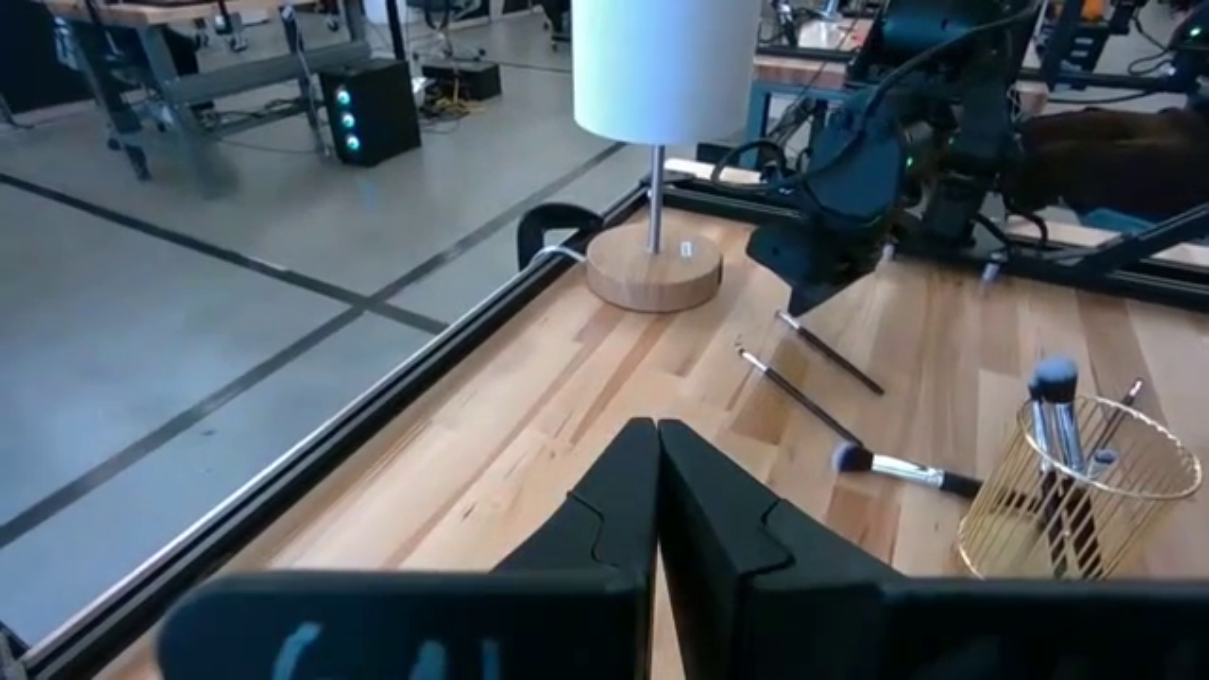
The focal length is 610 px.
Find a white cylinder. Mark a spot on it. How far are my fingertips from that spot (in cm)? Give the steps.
Where the fingertips would meet: pixel (665, 452), depth ≈ 11.0 cm
White cylinder: pixel (665, 50), depth ≈ 46.7 cm
Ahead = object depth - fingertip depth = 46.7 - 11.0 = 35.7 cm
Right of the fingertips ≈ 3.4 cm
Down from the fingertips ≈ -24.5 cm
Straight-line distance = √(ahead² + right² + down²) = √(35.7² + 3.4² + (-24.5)²) = 43.4 cm
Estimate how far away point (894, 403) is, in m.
0.493
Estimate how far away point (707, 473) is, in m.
0.083
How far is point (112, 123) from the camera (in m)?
3.134
